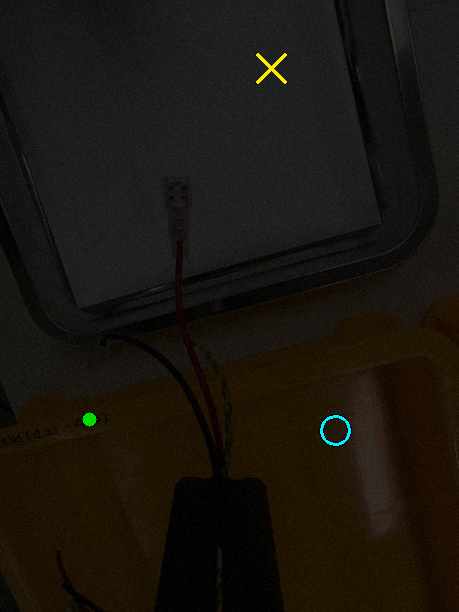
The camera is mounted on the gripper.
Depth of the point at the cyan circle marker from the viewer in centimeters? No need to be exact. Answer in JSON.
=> {"answer_cm": 28}
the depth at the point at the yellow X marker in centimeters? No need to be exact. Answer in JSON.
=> {"answer_cm": 22}
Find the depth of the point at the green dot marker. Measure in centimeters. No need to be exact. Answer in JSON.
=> {"answer_cm": 21}
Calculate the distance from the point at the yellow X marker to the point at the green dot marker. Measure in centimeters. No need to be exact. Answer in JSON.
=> {"answer_cm": 23}
